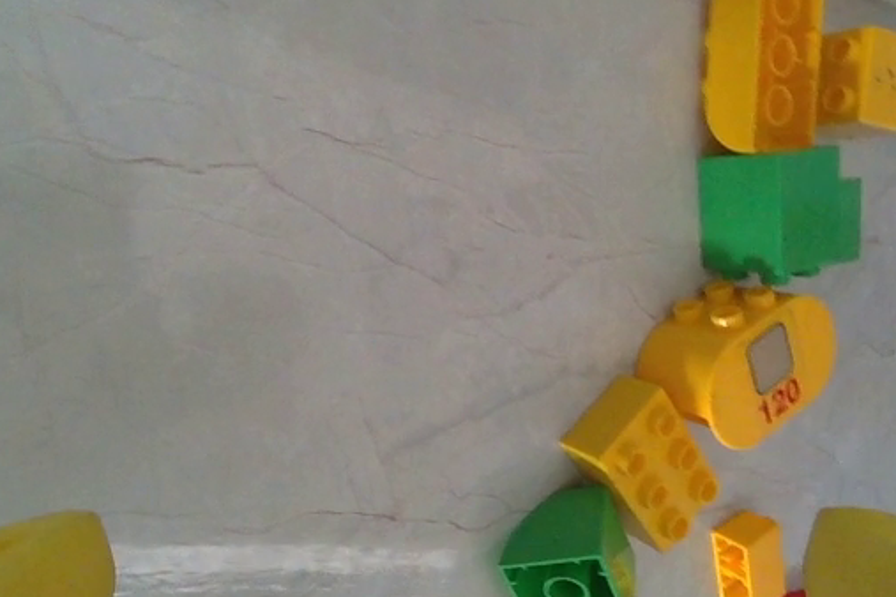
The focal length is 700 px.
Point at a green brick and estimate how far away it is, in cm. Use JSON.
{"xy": [568, 566], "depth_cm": 20.4}
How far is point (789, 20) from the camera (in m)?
0.222
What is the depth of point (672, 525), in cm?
21.9
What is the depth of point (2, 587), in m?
0.072
